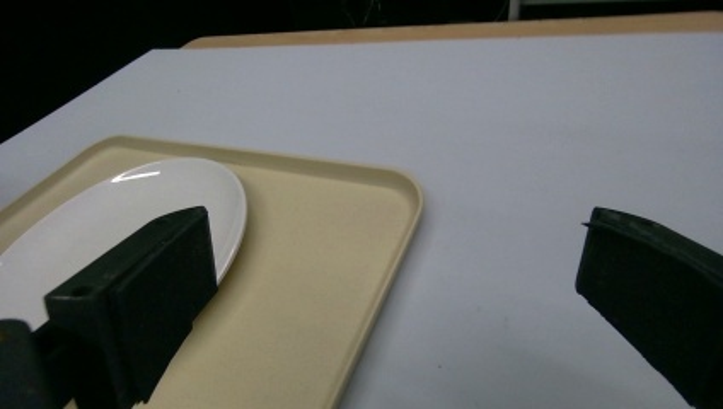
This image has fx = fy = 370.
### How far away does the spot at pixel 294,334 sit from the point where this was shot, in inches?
~7.8 in.

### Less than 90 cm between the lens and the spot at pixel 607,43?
Yes.

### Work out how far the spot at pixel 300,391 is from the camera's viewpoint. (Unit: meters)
~0.176 m.

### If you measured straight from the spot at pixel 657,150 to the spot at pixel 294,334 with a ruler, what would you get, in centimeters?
~25.6 cm.

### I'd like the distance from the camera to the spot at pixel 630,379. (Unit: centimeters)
~15.2 cm.

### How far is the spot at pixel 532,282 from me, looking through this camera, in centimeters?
~19.0 cm.

